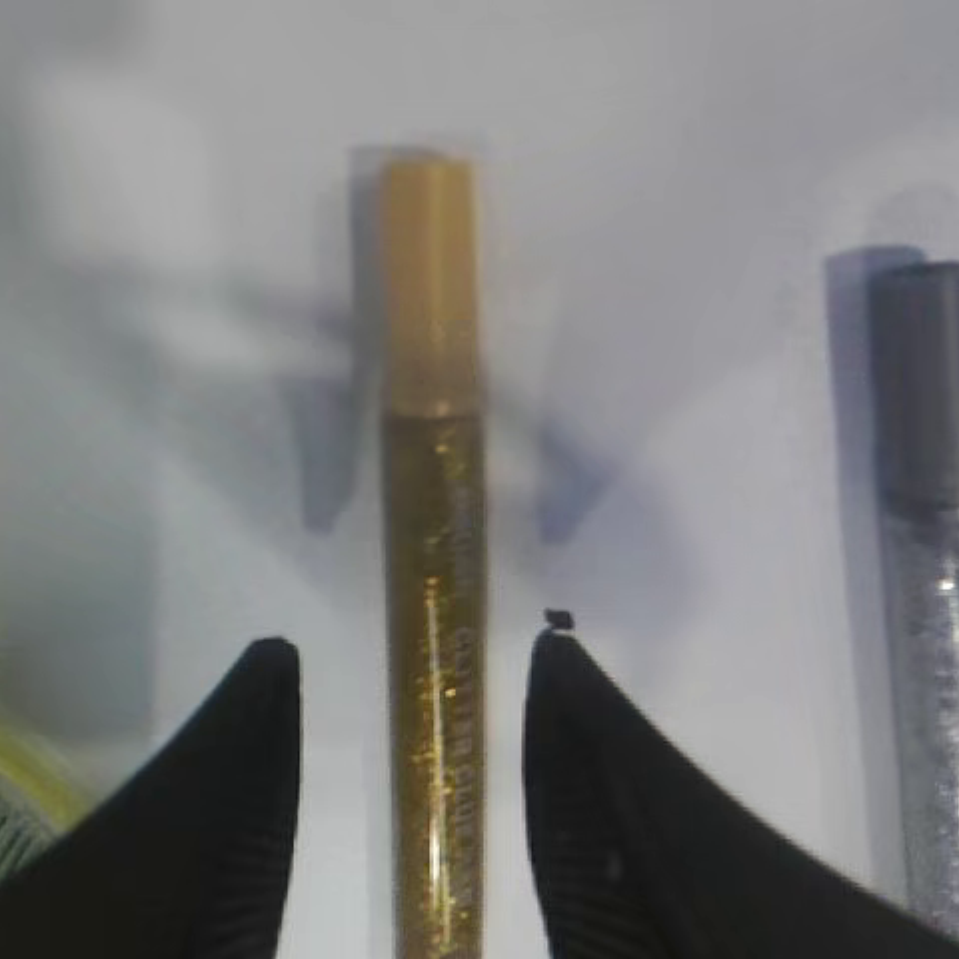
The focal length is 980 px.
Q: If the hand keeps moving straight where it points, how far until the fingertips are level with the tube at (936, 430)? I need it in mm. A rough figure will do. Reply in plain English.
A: Around 18 millimetres forward.
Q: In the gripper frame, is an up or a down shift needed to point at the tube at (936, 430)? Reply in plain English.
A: It's up.
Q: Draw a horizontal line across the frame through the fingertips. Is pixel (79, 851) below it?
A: Yes.
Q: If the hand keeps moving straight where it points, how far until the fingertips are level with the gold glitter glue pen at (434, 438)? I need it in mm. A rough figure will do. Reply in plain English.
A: Around 22 millimetres forward.
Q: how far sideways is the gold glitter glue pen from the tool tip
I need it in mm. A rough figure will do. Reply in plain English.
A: From here, 3 millimetres right.
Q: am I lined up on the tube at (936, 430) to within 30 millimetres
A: no
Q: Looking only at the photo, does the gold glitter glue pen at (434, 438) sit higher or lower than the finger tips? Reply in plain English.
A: In the photo, the gold glitter glue pen at (434, 438) appears higher than the finger tips.
